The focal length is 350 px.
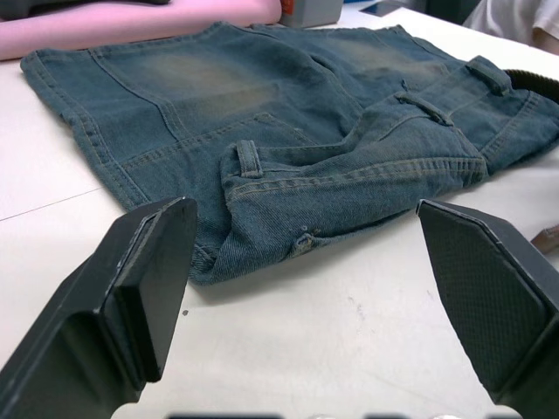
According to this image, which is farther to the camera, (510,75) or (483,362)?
(510,75)

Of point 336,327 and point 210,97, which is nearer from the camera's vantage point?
point 336,327

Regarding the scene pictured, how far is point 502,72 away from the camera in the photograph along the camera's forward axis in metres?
0.39

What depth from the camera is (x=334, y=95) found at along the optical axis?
0.34 m

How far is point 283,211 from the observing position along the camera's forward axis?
0.19 meters

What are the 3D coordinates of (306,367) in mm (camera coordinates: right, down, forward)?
(13, 74, 160)

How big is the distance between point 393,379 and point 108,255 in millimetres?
145

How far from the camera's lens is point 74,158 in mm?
262

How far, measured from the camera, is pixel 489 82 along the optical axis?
38.0cm

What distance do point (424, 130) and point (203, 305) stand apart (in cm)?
20.1

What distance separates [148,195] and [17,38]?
0.28 metres

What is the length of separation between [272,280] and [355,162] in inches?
3.63

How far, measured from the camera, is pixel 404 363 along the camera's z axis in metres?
0.17

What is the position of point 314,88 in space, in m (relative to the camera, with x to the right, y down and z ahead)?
(0.037, -0.121, 0.347)

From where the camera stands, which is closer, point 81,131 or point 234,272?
point 234,272

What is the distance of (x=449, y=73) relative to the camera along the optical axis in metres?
0.41

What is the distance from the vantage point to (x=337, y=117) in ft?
1.02

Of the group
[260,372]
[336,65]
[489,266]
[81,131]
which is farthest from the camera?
[336,65]

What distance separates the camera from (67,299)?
0.06 m

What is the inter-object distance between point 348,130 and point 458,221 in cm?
23.0

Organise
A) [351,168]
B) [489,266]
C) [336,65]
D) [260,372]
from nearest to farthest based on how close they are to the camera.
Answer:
[489,266], [260,372], [351,168], [336,65]

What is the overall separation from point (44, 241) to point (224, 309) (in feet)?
0.39

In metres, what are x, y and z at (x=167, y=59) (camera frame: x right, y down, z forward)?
(-0.127, -0.172, 0.396)
